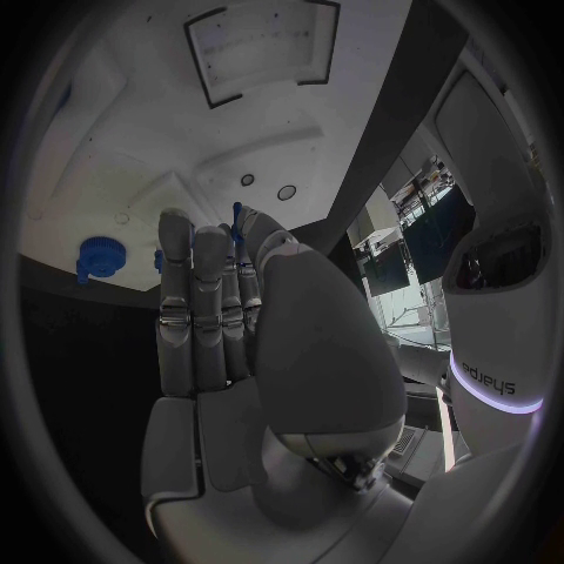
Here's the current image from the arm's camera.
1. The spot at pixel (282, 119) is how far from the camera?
approx. 0.094 m
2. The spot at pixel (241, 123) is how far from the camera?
approx. 0.088 m
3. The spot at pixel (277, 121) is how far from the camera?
approx. 0.094 m
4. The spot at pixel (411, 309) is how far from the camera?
approx. 2.853 m
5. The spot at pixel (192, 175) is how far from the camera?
approx. 0.107 m
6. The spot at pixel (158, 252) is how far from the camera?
approx. 0.154 m
